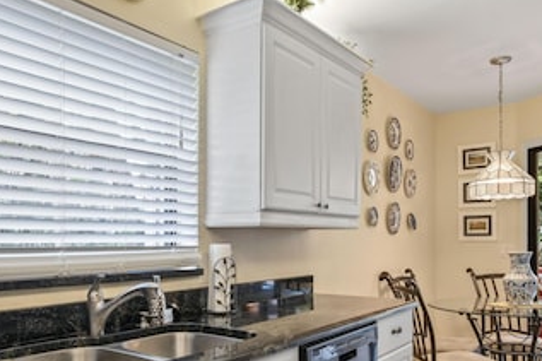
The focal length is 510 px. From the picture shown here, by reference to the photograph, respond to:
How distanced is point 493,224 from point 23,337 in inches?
174

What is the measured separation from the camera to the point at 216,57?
2410 millimetres

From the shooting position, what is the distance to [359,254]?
12.3 ft

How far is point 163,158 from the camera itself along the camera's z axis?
2192mm

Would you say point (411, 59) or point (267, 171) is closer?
point (267, 171)

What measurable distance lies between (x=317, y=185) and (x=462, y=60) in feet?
6.22

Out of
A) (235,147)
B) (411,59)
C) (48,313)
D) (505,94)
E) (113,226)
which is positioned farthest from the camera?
(505,94)

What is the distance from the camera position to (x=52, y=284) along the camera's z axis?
1.65 metres

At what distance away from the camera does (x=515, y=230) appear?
477cm

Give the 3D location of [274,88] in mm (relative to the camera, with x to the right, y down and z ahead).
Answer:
(6, -396, 2333)

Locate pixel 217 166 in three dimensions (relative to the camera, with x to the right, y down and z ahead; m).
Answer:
(-0.25, -0.05, 2.35)

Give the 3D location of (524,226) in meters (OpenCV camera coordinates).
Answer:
(2.26, 0.44, 4.72)

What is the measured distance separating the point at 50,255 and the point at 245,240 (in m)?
1.11

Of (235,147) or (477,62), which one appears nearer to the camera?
(235,147)

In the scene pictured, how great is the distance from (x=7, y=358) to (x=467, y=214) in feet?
14.9

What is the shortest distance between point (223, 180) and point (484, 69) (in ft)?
8.63

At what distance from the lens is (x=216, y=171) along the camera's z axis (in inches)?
92.5

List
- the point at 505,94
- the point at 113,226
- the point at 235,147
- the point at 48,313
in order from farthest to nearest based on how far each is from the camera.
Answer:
1. the point at 505,94
2. the point at 235,147
3. the point at 113,226
4. the point at 48,313

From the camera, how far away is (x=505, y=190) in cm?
384

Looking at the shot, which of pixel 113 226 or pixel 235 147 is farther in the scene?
pixel 235 147

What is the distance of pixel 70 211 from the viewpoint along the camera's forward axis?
178 centimetres

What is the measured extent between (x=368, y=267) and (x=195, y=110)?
2115 millimetres

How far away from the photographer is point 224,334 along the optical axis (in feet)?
5.93
